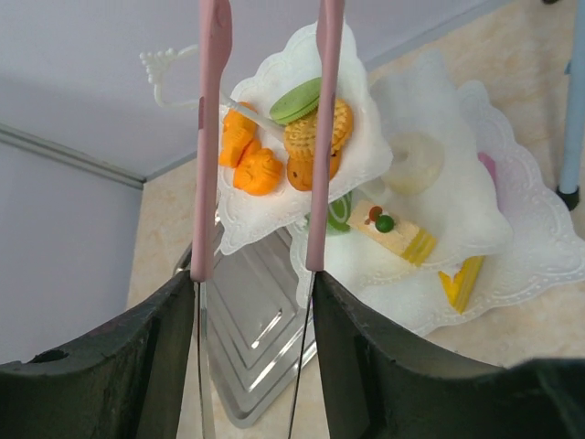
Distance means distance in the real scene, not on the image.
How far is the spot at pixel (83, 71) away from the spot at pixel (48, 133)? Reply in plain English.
Roughly 26.1 cm in a straight line.

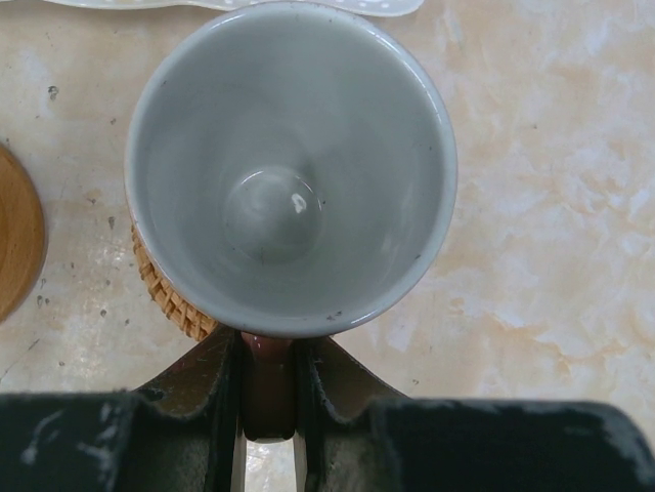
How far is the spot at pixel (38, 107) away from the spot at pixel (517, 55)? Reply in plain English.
Roughly 21.7 cm in a straight line.

